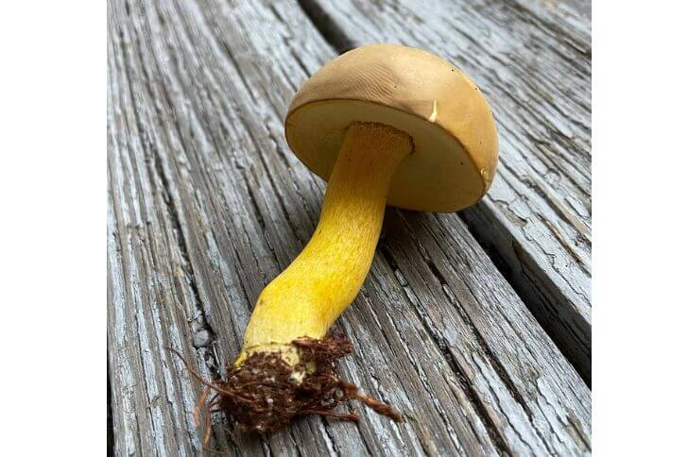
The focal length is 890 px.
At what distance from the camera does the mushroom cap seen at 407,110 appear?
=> About 19.7 cm.
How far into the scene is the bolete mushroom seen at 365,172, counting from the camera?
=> About 22.2 cm.
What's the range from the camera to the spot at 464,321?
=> About 22.1 cm.
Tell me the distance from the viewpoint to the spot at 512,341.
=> About 21.6 cm.
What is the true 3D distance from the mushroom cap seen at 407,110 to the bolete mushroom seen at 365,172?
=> About 2.9 cm.
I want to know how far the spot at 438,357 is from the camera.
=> About 21.2 cm.
